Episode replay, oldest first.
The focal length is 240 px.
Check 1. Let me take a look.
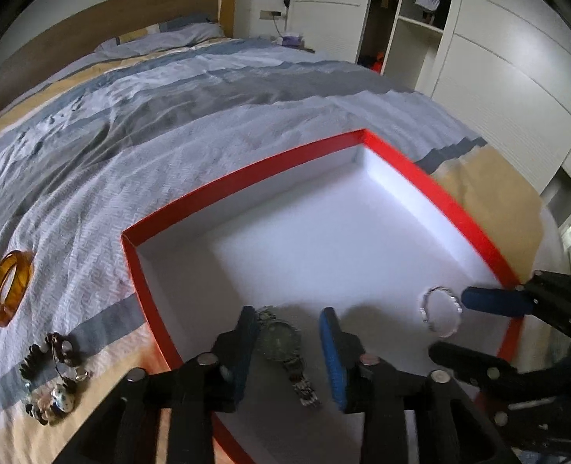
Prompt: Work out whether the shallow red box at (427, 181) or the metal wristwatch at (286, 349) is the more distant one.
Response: shallow red box

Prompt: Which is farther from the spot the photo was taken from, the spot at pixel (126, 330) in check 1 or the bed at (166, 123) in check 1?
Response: bed at (166, 123) in check 1

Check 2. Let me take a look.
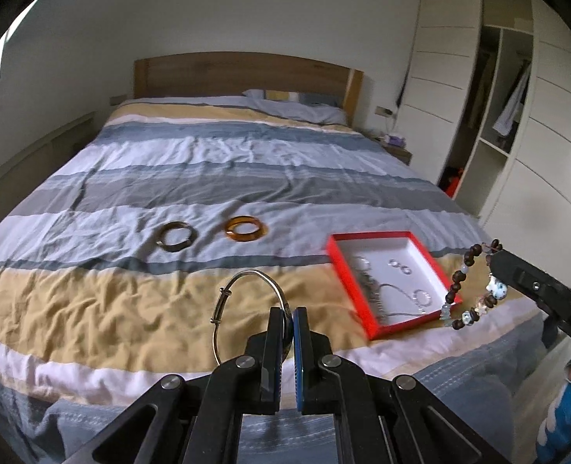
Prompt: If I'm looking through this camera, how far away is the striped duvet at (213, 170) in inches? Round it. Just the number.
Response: 27

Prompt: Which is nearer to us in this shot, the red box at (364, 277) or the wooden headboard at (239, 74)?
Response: red box

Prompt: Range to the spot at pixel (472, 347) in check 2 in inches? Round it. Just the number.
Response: 12

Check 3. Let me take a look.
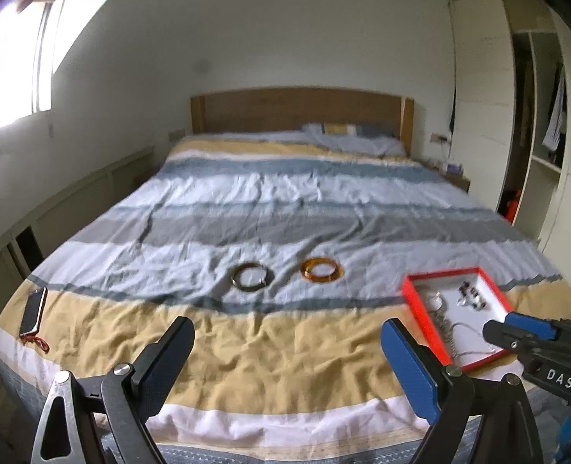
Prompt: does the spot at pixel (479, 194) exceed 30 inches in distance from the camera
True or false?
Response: True

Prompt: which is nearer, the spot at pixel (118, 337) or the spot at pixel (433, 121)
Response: spot at pixel (118, 337)

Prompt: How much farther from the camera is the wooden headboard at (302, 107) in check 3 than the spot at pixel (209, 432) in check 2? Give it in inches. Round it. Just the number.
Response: 66

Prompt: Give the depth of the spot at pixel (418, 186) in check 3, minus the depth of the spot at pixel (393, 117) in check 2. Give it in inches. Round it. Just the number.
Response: -39

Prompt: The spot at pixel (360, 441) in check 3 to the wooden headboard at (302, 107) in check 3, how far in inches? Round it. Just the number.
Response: 77

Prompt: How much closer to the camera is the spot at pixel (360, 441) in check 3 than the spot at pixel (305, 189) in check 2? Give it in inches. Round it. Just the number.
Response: 19

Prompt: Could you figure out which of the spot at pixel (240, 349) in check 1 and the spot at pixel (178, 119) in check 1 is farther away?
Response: spot at pixel (178, 119) in check 1

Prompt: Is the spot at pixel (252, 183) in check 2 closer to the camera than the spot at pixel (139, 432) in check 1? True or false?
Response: False

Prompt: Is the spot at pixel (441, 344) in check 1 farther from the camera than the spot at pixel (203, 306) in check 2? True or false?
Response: False

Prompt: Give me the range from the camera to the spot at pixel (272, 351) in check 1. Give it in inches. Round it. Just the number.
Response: 4

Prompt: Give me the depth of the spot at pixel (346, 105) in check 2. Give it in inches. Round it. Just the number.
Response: 71

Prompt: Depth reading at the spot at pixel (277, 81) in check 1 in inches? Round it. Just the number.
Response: 15

